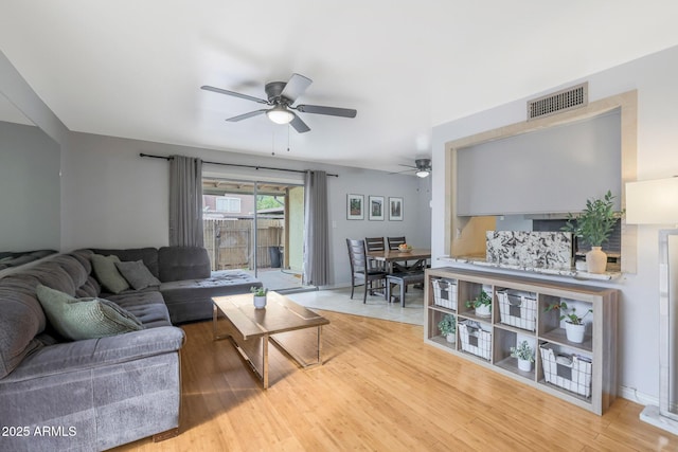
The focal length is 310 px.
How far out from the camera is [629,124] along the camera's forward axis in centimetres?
215

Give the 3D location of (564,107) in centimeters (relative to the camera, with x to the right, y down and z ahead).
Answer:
(180, -95, 247)

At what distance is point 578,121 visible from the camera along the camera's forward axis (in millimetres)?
2477

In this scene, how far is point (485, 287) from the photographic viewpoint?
303 centimetres

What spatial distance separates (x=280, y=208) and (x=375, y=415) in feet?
14.6

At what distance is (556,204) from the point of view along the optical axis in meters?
2.63

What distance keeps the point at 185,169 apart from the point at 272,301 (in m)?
2.61

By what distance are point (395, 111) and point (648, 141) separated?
6.60 ft

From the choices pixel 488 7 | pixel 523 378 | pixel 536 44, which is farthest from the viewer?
pixel 523 378

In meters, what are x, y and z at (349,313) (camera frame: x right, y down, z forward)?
(0.14, 1.22, 4.29)

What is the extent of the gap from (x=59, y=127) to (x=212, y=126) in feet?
5.40

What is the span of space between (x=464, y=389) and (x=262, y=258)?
4.11 m

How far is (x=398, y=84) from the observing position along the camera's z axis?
261cm

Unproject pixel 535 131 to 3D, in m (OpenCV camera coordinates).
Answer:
(1.75, -0.84, 2.76)

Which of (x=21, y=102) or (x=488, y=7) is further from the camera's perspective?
(x=21, y=102)

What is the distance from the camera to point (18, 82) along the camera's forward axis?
7.92 feet

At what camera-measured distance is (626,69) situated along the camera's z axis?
218 centimetres

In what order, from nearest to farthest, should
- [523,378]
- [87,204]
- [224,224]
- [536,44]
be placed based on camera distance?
[536,44], [523,378], [87,204], [224,224]

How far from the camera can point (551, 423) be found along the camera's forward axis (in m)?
1.93

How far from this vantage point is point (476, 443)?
176 centimetres

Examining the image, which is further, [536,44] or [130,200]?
[130,200]

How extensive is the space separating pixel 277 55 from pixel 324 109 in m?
0.58

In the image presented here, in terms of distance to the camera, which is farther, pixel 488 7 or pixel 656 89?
pixel 656 89
